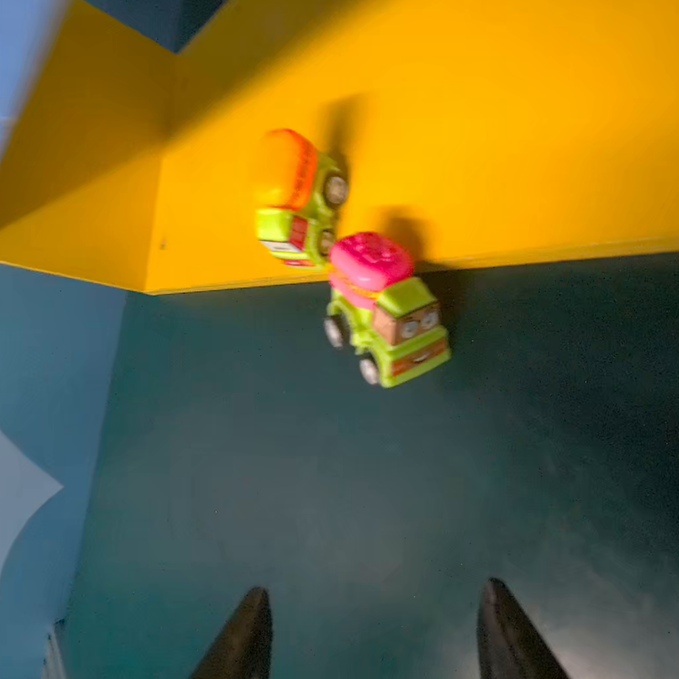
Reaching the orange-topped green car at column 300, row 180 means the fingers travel 2.6 centimeters left, 6.9 centimeters up and 13.2 centimeters forward.
